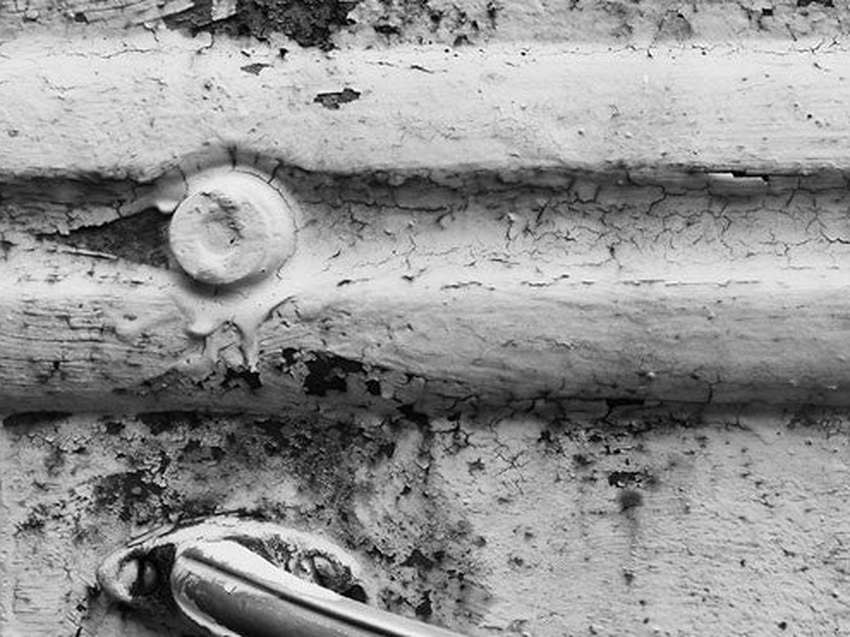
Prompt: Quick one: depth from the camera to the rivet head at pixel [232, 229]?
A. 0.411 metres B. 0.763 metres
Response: A. 0.411 metres

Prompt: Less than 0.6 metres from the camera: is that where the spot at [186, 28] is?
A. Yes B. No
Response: A. Yes

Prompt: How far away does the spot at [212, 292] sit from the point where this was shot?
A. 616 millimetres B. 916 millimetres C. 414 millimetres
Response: C. 414 millimetres

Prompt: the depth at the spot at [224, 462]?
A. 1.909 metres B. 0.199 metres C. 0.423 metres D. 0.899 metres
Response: C. 0.423 metres

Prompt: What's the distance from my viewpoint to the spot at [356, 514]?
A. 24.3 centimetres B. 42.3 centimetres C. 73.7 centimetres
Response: B. 42.3 centimetres

